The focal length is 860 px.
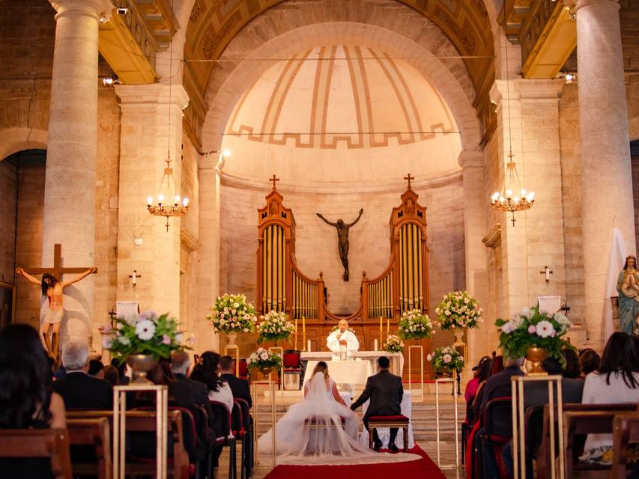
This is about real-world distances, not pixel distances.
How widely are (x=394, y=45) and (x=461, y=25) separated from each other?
2.00 m

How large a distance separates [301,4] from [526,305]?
9892 mm

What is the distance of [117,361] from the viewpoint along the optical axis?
769cm

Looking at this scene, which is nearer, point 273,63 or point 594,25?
point 594,25

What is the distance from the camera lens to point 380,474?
8.34 m

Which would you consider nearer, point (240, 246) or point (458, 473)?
point (458, 473)

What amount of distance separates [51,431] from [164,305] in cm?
1156

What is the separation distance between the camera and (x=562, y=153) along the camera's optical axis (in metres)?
15.6

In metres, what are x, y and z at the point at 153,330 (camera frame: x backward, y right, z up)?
(-5.96, -1.15, -0.63)

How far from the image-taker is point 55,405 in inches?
182

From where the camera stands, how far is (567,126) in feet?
51.5

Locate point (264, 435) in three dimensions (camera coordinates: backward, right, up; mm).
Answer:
(-10660, -680, -2435)

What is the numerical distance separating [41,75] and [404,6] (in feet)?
28.8

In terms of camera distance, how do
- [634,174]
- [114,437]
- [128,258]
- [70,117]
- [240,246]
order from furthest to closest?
[240,246]
[634,174]
[128,258]
[70,117]
[114,437]

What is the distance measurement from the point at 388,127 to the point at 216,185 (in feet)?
21.7

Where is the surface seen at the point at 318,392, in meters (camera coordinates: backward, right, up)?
(-9.98, -0.01, -1.78)

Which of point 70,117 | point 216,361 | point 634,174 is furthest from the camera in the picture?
point 634,174

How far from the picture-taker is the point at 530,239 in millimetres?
15268

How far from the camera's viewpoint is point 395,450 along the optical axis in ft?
34.0

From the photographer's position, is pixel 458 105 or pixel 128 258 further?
pixel 458 105

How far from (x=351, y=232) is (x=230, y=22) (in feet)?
24.8

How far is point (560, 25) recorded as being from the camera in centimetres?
1347

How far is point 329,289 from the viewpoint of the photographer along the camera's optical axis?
24.7 metres
